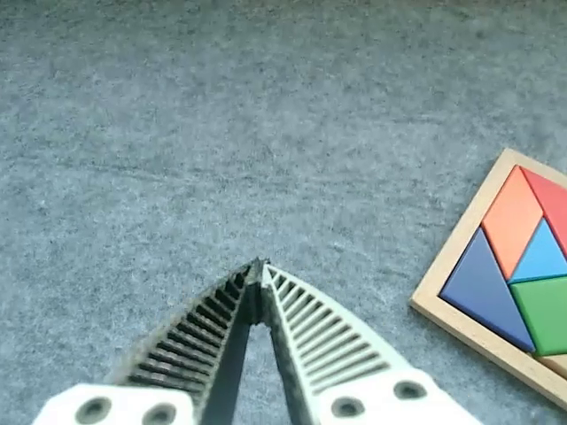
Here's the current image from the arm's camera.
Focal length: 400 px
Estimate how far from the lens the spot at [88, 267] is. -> around 0.223 m
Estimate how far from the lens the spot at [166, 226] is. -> around 0.234 m
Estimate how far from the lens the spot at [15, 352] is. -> around 0.202 m
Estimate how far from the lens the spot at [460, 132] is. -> around 0.262 m
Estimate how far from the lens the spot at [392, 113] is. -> around 0.271 m
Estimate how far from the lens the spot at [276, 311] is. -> around 0.107 m
